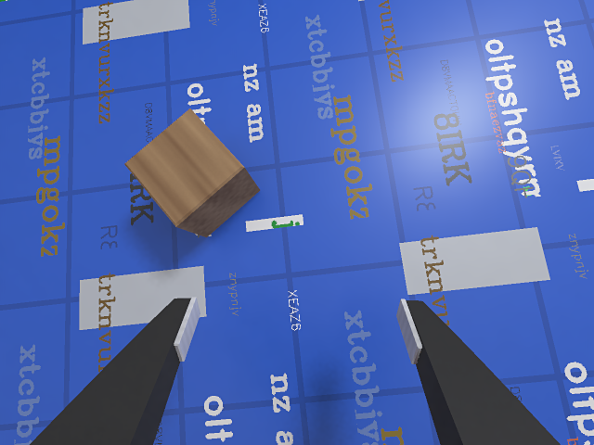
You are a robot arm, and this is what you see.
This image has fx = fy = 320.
For this image, is the cube at 192,176 less than 20 centimeters away from the camera?
a) No
b) Yes
-> b
For this image, is the spot at 111,284 less than 8.1 centimeters away from the camera?
a) Yes
b) No
-> b
For this image, is the spot at 349,134 less than 21 centimeters away from the camera?
a) Yes
b) No
-> a
For this image, is the spot at 308,265 less than 20 centimeters away from the camera?
a) Yes
b) No
-> a
